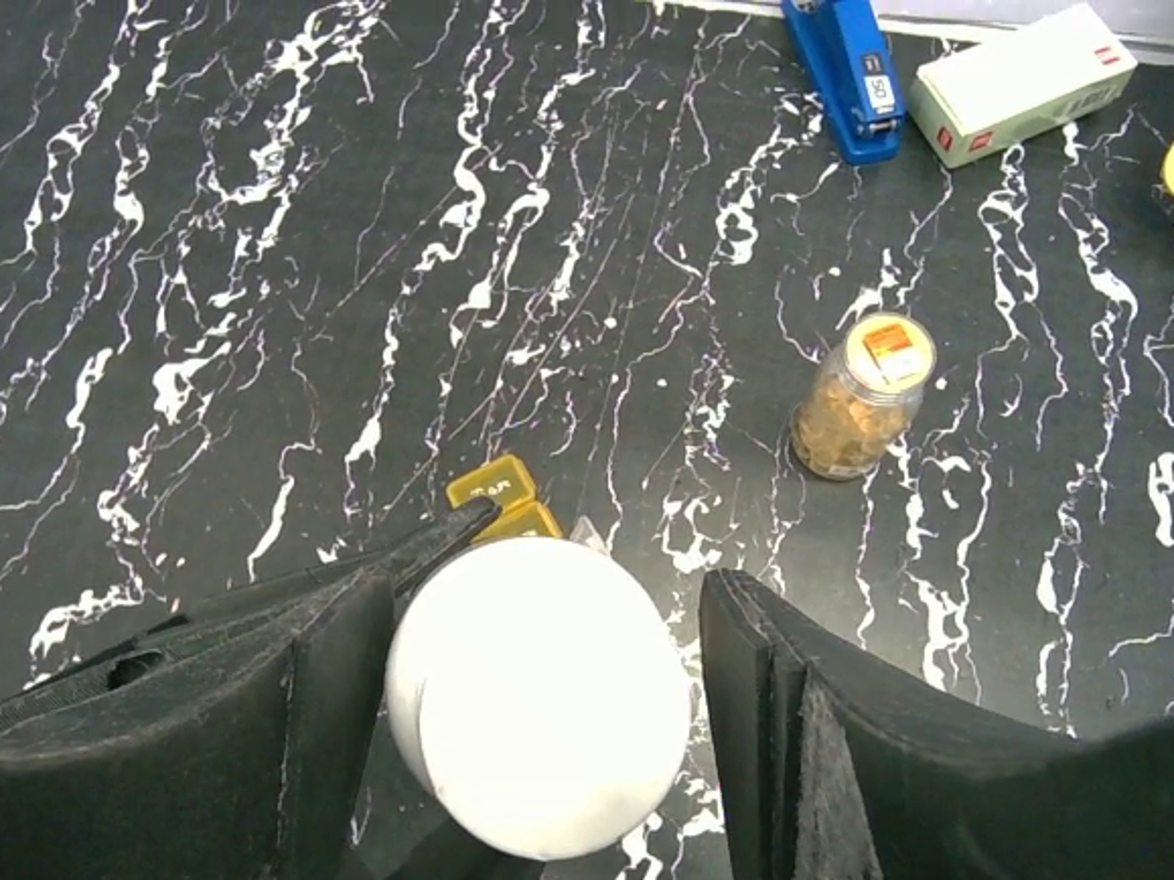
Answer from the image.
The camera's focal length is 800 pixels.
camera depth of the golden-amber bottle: 13.8 in
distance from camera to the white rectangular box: 18.2 in
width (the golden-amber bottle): 1.9 in
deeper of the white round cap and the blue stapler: the blue stapler
